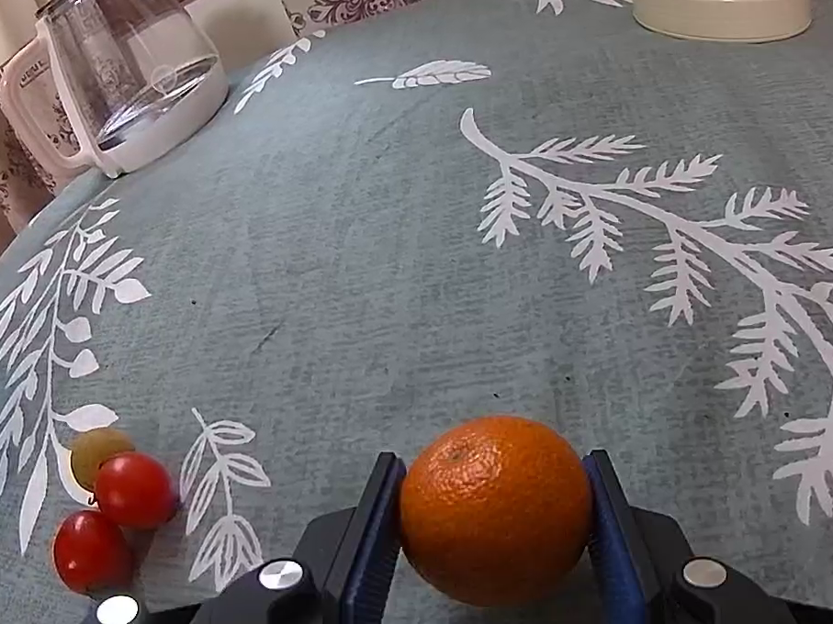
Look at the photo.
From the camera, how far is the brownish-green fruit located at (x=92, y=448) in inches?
6.3
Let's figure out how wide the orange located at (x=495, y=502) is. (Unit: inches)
1.4
